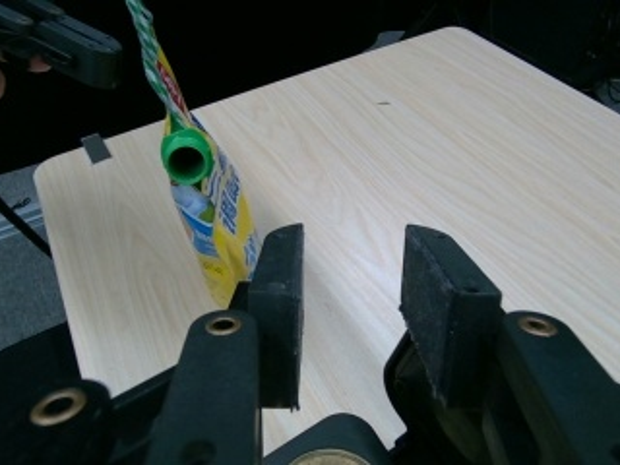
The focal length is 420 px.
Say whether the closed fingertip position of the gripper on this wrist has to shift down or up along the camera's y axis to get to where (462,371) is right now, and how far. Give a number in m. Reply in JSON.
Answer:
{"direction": "down", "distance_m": 0.019}

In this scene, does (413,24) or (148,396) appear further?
(413,24)

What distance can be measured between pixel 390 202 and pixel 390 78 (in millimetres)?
216

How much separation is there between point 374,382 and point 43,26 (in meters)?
0.29

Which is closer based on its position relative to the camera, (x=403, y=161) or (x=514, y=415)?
(x=514, y=415)

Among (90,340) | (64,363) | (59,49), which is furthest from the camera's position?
(64,363)

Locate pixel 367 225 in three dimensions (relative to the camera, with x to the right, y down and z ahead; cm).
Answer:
(5.2, -0.6, 38.1)

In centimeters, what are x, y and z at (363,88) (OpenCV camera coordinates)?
(6.6, -17.9, 51.9)

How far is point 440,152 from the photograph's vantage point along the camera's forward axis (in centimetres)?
44.1

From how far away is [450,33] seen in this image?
60.3 centimetres

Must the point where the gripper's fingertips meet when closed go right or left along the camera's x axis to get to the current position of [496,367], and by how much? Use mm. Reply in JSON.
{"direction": "right", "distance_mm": 22}

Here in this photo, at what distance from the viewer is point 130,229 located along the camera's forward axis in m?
0.39

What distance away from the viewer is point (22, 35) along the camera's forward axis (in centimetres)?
22.6

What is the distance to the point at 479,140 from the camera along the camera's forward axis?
1.480 ft

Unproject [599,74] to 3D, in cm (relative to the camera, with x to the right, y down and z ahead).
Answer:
(103.0, -56.2, 146.6)

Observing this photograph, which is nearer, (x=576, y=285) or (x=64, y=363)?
(x=576, y=285)

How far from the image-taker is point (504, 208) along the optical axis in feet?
1.28

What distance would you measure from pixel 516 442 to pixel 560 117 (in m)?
0.51

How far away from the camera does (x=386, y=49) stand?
0.58 metres

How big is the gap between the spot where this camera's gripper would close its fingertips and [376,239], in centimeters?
26.3

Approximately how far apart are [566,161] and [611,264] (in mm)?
129

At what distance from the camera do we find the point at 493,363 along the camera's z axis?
0.246ft

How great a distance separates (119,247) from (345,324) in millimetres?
211

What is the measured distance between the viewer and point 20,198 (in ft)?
4.12

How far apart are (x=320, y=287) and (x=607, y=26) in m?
1.61

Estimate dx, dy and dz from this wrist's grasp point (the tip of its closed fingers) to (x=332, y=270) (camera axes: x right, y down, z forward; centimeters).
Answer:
(0.8, 2.5, 23.9)

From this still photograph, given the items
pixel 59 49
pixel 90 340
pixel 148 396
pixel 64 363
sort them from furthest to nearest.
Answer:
pixel 64 363 > pixel 90 340 > pixel 59 49 > pixel 148 396
